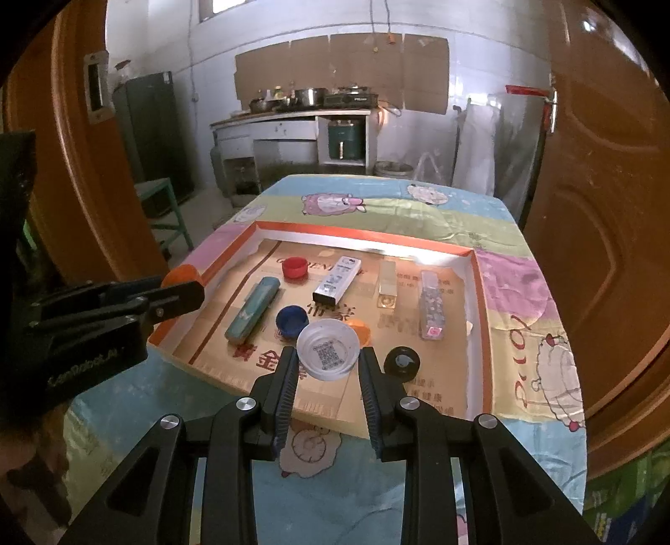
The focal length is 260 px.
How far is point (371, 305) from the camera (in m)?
0.258
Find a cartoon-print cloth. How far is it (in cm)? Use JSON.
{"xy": [326, 491], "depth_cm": 13.7}
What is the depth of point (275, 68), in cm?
154.9
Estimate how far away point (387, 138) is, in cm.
171.2
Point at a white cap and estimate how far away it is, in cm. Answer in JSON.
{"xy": [329, 347], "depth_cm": 12.7}
